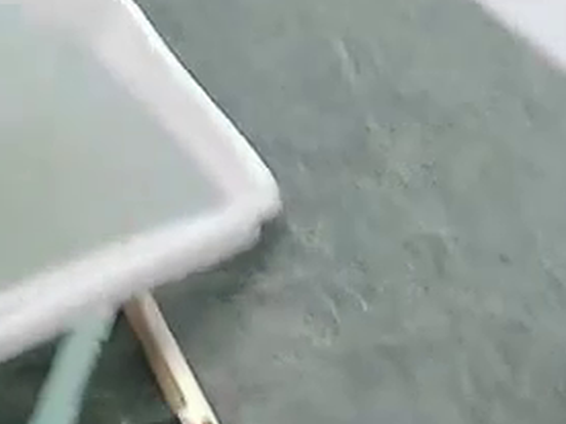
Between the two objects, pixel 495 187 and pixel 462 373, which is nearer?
pixel 462 373

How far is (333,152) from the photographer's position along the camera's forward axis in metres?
0.42

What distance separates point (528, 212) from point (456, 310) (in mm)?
82

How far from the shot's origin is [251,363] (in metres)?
0.32

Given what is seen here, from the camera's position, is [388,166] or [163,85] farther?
[388,166]

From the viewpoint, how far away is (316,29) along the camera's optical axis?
0.48m

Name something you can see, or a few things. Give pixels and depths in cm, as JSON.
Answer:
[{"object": "teal pen", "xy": [62, 402], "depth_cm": 27.9}]

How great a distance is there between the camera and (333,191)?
1.326 ft

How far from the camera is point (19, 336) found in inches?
8.83

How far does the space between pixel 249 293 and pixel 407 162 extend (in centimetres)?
12.7

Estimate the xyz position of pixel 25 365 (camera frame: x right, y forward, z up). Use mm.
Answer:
(-83, 294, -49)

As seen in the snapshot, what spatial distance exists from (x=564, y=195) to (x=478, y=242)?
0.226ft

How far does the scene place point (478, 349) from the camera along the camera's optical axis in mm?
372

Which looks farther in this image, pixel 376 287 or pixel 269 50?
pixel 269 50

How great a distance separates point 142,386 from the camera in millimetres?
301

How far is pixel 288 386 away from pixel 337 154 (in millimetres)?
136

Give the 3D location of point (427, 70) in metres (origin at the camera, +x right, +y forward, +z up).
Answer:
(0.075, 0.485, 0.073)

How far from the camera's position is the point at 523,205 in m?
0.44
